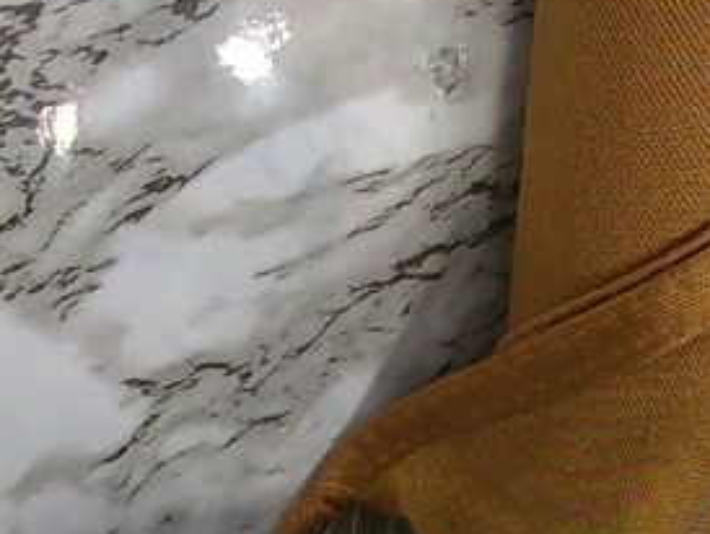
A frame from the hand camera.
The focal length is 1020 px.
| farther of the point at 680,89 and the point at 522,504 | the point at 522,504 |
| estimated depth of the point at 115,511 | 5.0 in |
| d(the point at 102,239, the point at 522,504) | 2.7 in |
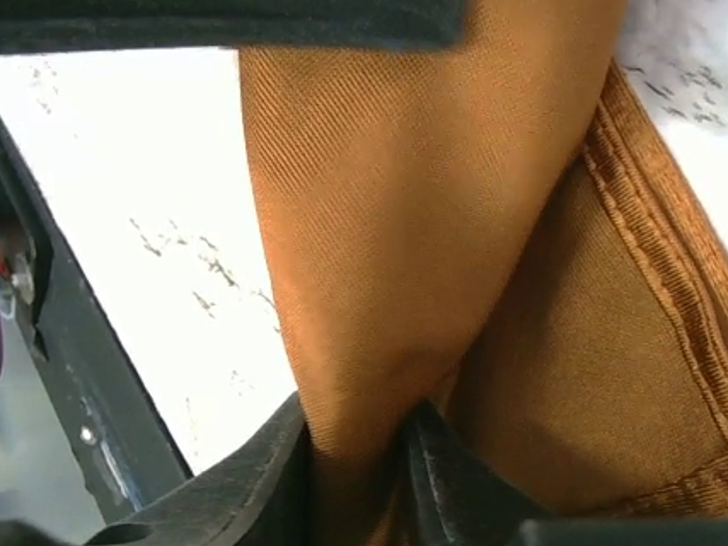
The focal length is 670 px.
| farther of the point at 658,464 and the point at 169,521 | the point at 658,464 |
| estimated depth of the point at 340,33 | 3.3 in |
| d(the point at 340,33, the point at 263,318) | 5.2 in |
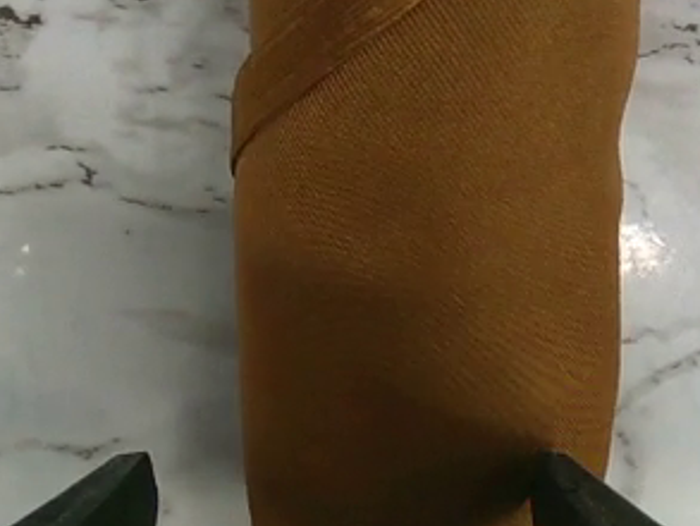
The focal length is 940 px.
| farther of the point at 175,283 and the point at 490,350 | the point at 175,283 |
| estimated depth of the point at 395,424 | 5.2 in |
| d(the point at 378,331, the point at 175,283) | 1.7 in |
